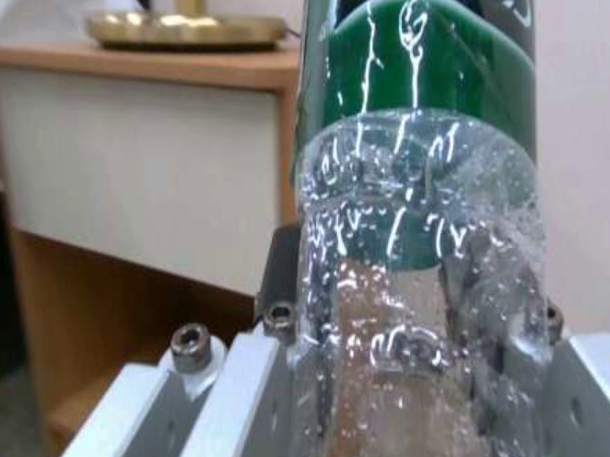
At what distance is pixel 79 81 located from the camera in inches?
17.93

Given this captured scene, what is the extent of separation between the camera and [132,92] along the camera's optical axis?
0.430m

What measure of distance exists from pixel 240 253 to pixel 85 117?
0.624ft

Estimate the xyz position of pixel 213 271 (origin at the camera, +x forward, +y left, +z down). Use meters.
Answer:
(0.449, 0.088, 0.031)

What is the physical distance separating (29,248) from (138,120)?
0.813 feet

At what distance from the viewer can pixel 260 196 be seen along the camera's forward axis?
40.1cm

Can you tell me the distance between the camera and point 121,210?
0.481 m

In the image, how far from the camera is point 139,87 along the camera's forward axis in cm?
42.4

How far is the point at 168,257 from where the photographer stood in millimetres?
472

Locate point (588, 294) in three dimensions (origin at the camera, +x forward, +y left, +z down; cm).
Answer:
(66.8, -44.4, 7.8)

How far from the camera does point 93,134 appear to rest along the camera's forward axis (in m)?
0.468

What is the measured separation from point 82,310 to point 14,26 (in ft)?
0.986

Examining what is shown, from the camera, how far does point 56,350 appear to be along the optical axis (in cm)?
62.9

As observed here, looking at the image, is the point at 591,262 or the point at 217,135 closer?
the point at 217,135

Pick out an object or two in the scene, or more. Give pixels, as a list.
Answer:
- bottle (418, 170)

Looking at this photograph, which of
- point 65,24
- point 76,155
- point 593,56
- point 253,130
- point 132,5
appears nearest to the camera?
point 253,130

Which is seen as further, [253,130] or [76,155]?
[76,155]

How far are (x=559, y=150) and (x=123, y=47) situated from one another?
59.1 cm
